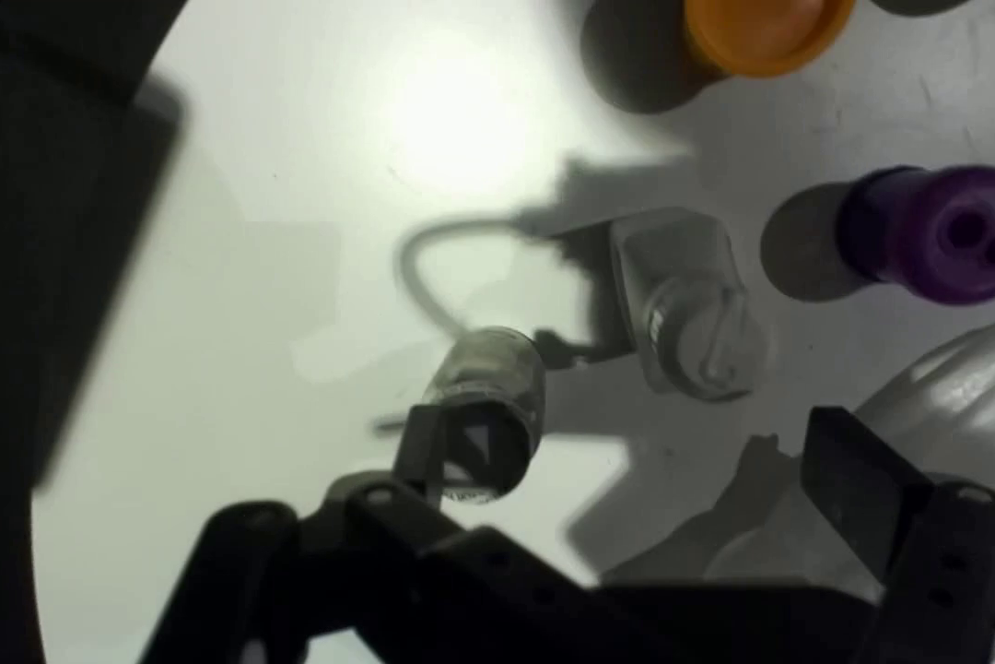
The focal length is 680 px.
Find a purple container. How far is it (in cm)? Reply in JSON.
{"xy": [940, 229], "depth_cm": 21.9}
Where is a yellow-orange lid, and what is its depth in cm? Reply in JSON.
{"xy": [759, 38], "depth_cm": 21.5}
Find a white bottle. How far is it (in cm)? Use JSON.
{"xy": [702, 344], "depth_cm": 17.4}
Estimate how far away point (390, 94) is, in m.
0.28
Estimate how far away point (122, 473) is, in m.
0.34
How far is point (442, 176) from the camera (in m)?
0.29
